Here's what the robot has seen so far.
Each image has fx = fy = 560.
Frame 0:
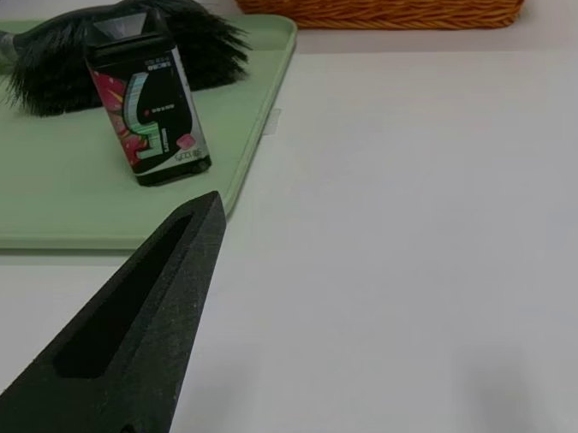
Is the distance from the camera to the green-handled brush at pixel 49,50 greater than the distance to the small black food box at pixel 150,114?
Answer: yep
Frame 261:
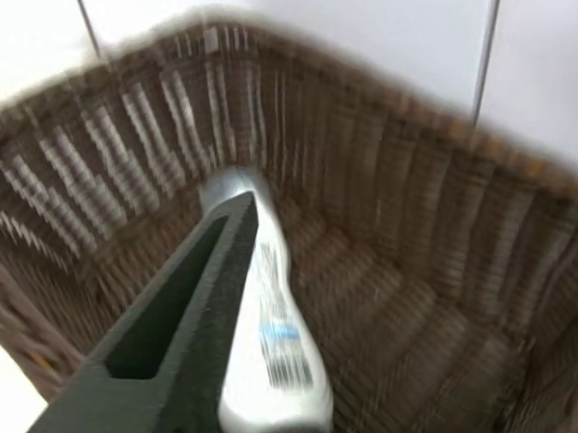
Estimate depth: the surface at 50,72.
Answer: 544mm
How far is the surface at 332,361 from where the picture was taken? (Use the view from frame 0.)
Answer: 215mm
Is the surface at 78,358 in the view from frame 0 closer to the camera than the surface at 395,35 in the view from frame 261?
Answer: yep
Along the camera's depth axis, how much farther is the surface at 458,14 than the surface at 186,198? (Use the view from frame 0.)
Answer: 119mm
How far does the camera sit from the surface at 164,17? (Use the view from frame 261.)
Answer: 439mm
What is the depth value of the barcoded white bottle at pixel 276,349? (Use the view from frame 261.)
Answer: 239mm
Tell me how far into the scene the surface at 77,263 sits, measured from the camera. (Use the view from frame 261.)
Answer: 327mm
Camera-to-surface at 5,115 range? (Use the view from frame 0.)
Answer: 399mm
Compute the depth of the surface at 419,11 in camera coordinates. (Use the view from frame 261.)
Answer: 258mm
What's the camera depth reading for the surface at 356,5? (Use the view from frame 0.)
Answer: 439mm
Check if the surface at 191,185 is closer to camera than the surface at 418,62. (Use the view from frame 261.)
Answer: nope
